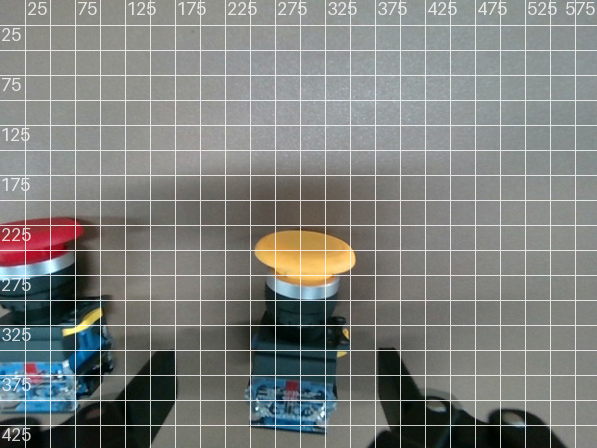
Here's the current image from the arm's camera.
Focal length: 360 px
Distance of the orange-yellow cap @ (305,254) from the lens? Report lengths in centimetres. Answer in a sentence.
The distance from the camera to the orange-yellow cap @ (305,254) comes out to 14.1 centimeters.

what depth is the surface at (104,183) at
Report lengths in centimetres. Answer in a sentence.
In camera coordinates, the surface at (104,183) has a depth of 15.7 centimeters.

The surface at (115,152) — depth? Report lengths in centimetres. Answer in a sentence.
From the viewpoint of this photo, the surface at (115,152) is 15.5 centimeters away.

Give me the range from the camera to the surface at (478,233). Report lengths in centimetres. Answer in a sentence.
Along the camera's viewing axis, the surface at (478,233) is 15.7 centimeters out.

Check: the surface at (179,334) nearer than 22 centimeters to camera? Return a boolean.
True

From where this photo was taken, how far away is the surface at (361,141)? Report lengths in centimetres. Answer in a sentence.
The distance from the camera to the surface at (361,141) comes out to 15.1 centimeters.

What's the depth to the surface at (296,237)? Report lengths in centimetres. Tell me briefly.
The surface at (296,237) is at a depth of 15.3 centimeters.

